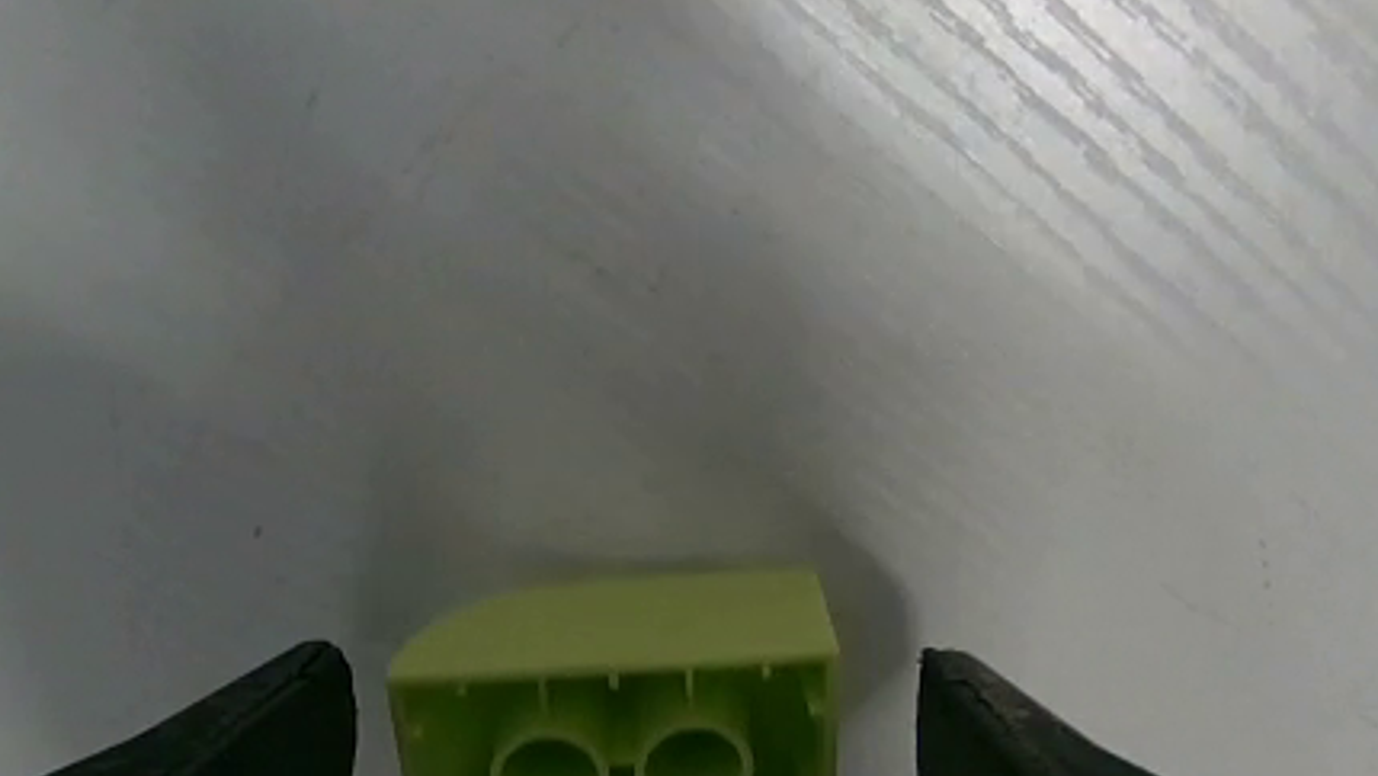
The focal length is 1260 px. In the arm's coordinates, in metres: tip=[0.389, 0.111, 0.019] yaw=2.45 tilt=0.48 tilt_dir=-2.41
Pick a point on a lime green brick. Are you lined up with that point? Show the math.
Lime green brick: at (623, 732)
Going straight down, the gripper lands at: (629, 676)
Error right in the picture ~ -0.001 m
Error up in the picture ~ -0.001 m
Picture right, in the arm's axes = (cos(yaw), sin(yaw)) = (cos(2.45), sin(2.45)) = (-0.770, 0.638)
Picture up, in the arm's axes = (-sin(yaw), cos(yaw)) = (-0.638, -0.770)
Move = error right * picture right + error up * picture up = -0.001 * (-0.770, 0.638) + (-0.001) * (-0.638, -0.770) = (0.001, 0.000) m
Target = tip + move = (0.389, 0.111) + (0.001, 0.000) = (0.390, 0.111) m
Distance to move = sqrt(0.001**2 + 0.000**2) = 0.001 m
Lined up (within 0.02 m)? 0.001 < 0.02, so yes
